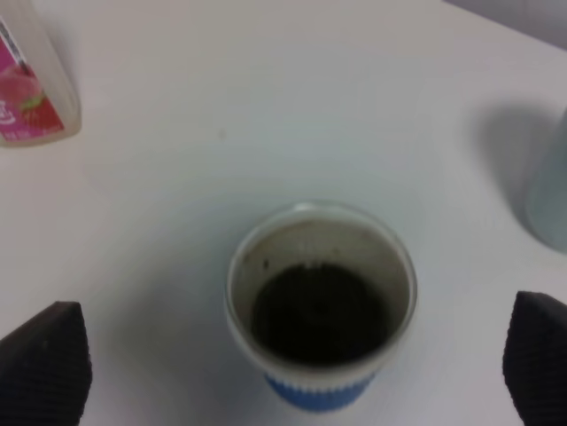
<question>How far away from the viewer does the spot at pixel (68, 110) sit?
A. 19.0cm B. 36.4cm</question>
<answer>B.</answer>
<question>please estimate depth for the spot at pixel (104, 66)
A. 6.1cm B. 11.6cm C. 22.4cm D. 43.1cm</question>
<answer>D.</answer>
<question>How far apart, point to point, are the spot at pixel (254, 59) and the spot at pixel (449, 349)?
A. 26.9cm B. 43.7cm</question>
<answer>A.</answer>
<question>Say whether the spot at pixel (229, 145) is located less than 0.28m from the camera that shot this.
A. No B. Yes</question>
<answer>A.</answer>
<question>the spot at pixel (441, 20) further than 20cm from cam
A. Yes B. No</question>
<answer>A.</answer>
